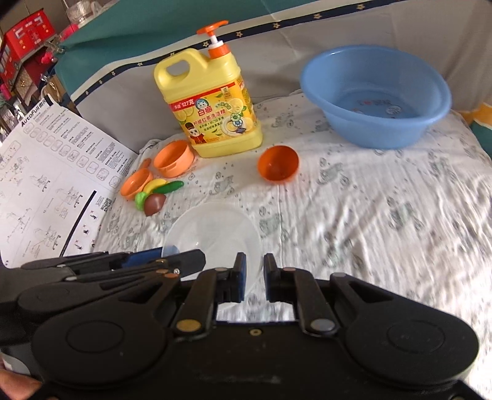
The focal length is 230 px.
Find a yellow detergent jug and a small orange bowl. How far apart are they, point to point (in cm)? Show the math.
Yellow detergent jug: pixel (209, 99), depth ≈ 36.0 cm
Small orange bowl: pixel (279, 161), depth ≈ 37.2 cm
Difference across the image ≈ 16.2 cm
Depth difference = 37.2 - 36.0 = 1.2 cm
Straight-line distance = sqrt(difference across the image^2 + depth difference^2) = sqrt(16.2^2 + 1.2^2) = 16.2 cm
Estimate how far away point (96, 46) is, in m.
0.425
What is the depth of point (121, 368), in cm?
3.5
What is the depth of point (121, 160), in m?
0.651
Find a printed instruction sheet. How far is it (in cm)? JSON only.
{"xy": [62, 170], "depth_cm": 49.2}
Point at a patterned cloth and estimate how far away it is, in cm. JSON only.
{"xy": [403, 220], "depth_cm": 25.8}
